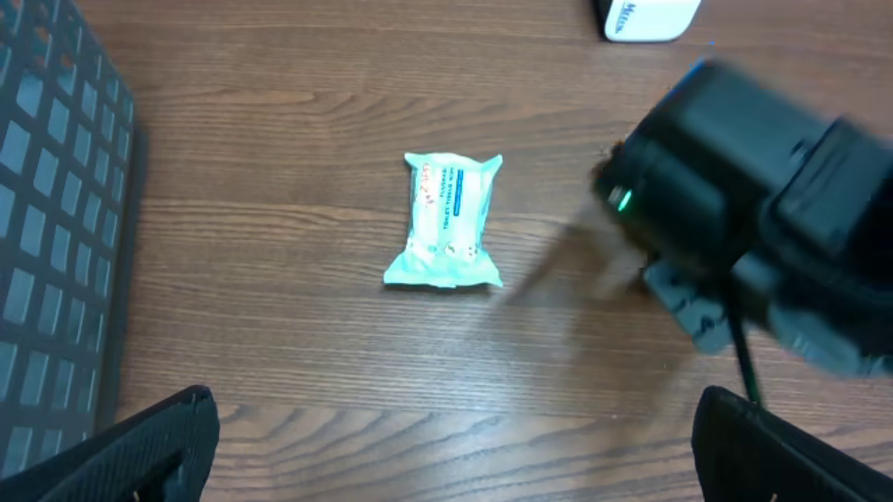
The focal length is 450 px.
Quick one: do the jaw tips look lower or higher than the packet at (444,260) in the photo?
lower
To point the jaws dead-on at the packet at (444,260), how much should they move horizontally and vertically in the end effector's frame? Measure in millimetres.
left: 3 millimeters; down: 83 millimeters
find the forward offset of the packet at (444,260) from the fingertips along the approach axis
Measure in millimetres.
~232 millimeters
